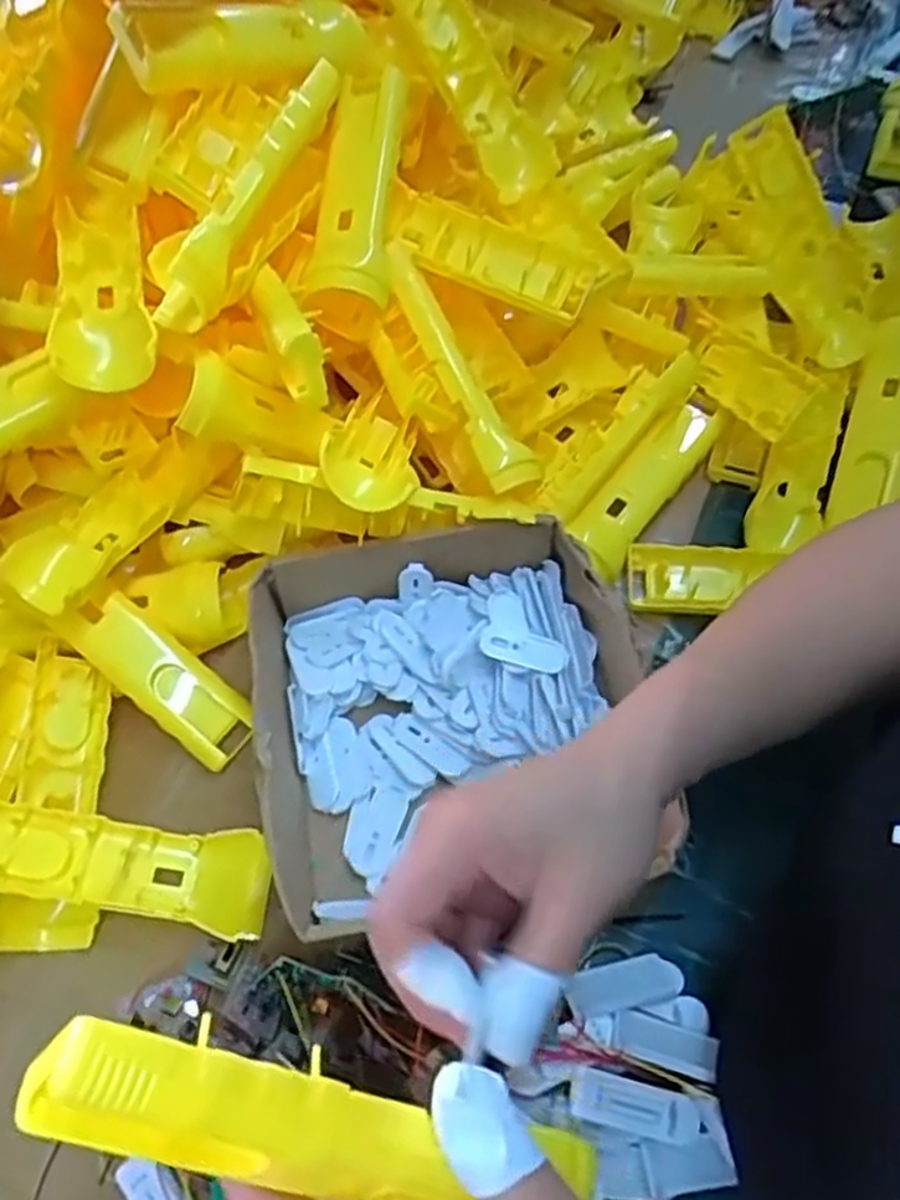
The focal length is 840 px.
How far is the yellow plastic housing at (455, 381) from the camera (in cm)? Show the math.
Edges: (388, 243), (522, 486)
Real size ≈ 15.9 cm
Size in the image = sqrt((522 - 388)^2 + (486 - 243)^2) = 277 px
Distance from the camera = focal length * real size / size in the image = 840 * 15.9 / 277 = 48.2 cm
